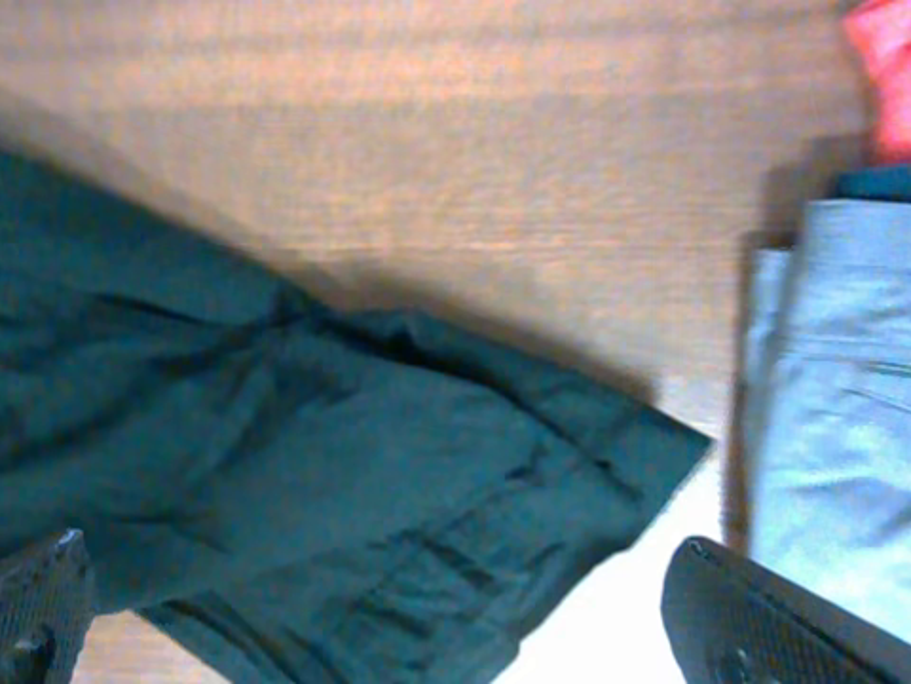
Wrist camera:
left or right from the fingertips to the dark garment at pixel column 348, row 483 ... left
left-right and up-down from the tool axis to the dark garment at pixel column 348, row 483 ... left: 19 mm and down: 156 mm
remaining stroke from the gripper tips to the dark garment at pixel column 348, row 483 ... 222 mm
